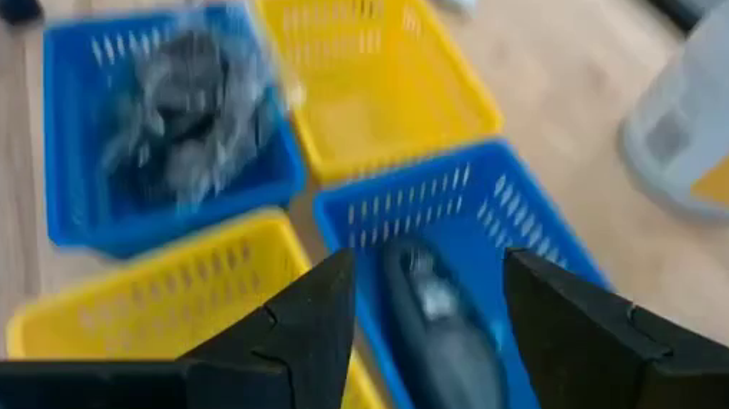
In the tool frame, the dark deodorant at column 440, row 335 is offset from the fingertips by 1 centimeter to the right, 8 centimeters down and 7 centimeters forward.
